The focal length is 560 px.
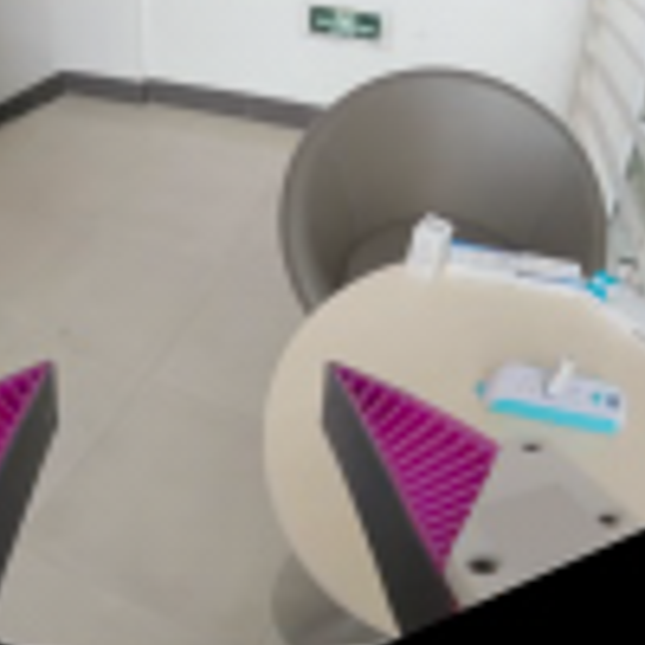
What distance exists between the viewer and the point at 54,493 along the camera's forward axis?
1310mm

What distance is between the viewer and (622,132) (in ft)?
7.498

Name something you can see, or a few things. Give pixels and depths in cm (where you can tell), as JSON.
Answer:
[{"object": "small green sign", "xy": [332, 22], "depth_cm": 228.1}, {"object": "round pale table", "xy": [325, 461]}, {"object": "pale floor", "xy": [87, 248], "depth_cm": 197.0}]

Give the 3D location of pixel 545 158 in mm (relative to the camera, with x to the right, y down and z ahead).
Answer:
(572, -365, 1299)

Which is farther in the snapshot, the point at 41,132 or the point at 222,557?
the point at 41,132

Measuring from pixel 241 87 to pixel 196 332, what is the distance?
4.851 feet

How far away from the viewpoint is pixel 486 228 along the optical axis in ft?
4.637

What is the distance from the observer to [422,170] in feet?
4.488

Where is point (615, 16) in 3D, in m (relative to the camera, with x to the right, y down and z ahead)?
(1.347, -1.146, 1.920)

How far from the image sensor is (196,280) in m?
1.918

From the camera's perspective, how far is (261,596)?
4.038 ft

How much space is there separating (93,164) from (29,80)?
113.4 centimetres

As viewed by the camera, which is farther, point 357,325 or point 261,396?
point 261,396

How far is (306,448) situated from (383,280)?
0.295 m

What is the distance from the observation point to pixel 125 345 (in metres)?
1.685

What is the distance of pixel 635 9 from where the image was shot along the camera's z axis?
1400 millimetres

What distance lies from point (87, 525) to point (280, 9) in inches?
88.32

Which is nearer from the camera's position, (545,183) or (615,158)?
(545,183)
